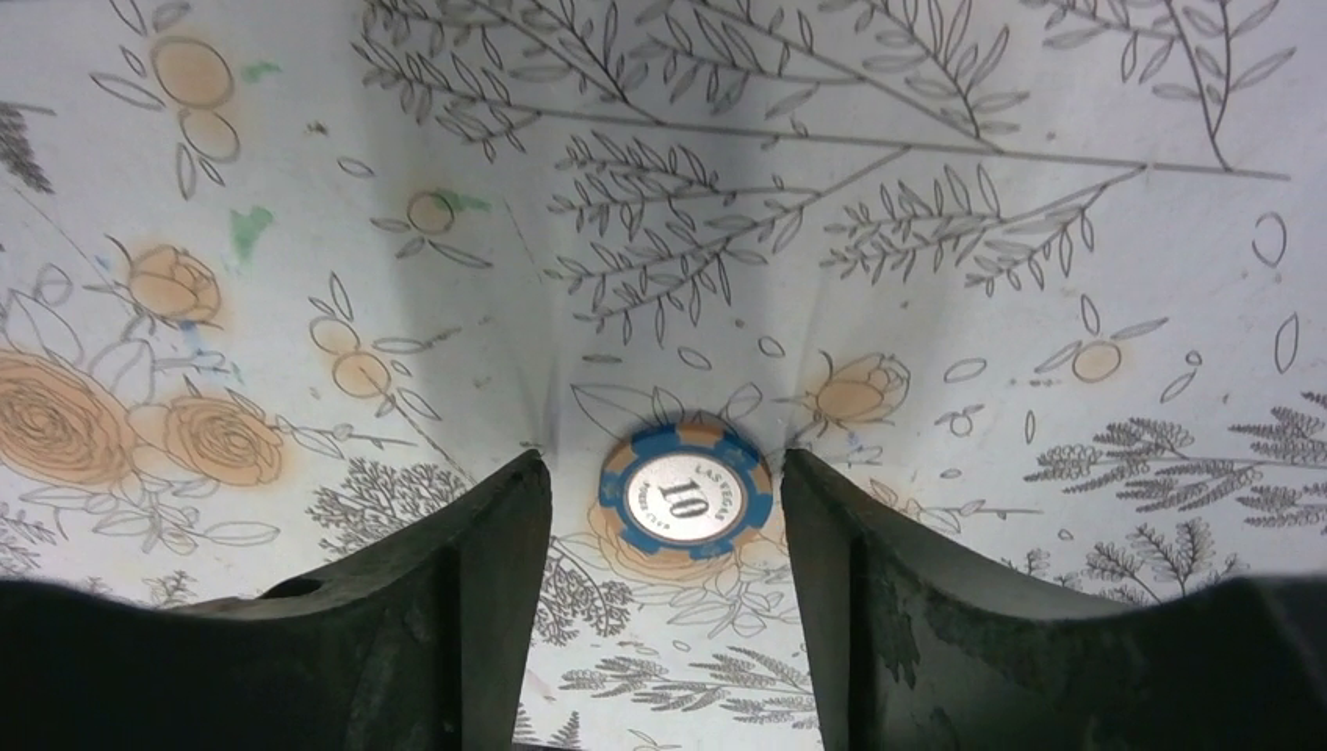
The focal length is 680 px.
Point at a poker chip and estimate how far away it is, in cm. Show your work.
Pixel: (684, 481)
Opposite edges: (600, 492), (772, 492)
Size in the image = 772 - 600 = 172 px
True size ≈ 3.9 cm
Distance = focal length × true size / size in the image = 680 × 3.9 / 172 = 15.4 cm
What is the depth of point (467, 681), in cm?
8.8
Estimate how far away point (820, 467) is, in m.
0.131
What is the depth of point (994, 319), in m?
0.130
